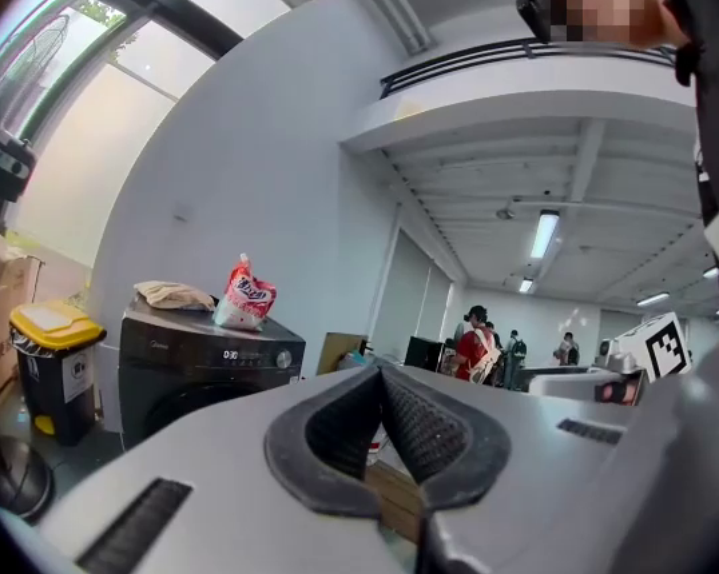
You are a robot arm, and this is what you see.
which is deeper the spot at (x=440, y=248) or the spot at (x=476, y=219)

spot at (x=440, y=248)

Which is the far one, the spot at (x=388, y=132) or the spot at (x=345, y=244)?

spot at (x=345, y=244)

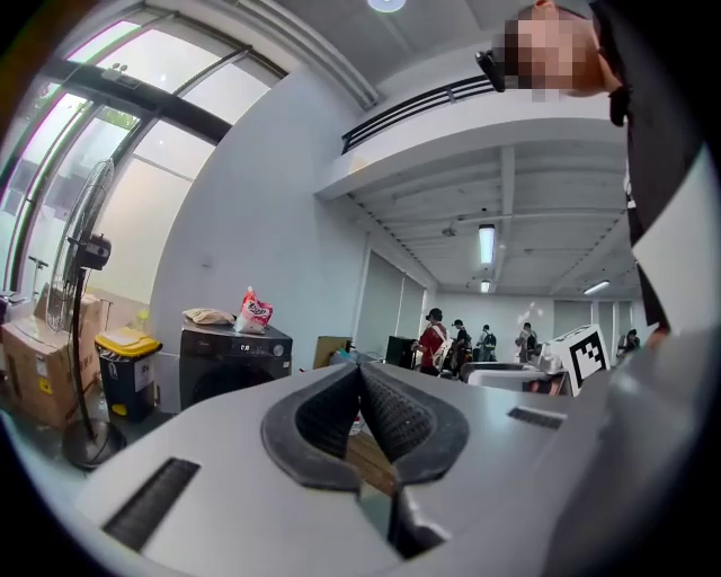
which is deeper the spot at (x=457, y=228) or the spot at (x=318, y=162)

spot at (x=457, y=228)

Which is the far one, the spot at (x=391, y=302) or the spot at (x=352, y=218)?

spot at (x=391, y=302)

